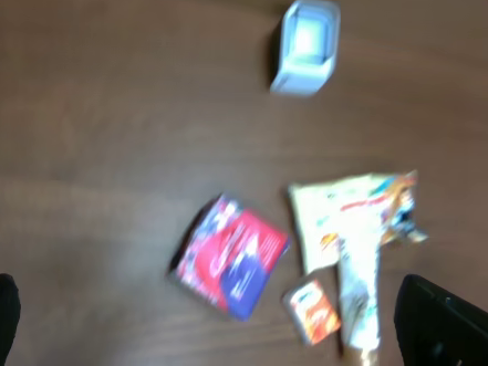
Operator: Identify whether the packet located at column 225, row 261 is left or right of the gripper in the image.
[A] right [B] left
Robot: A
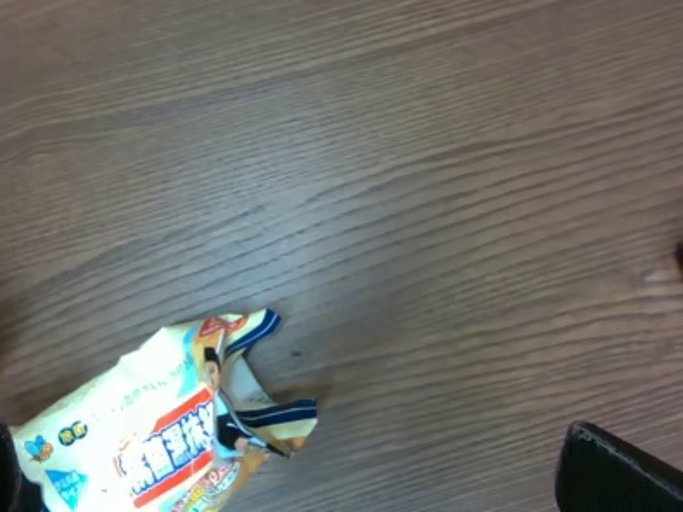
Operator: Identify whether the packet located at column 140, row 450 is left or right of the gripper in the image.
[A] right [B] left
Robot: B
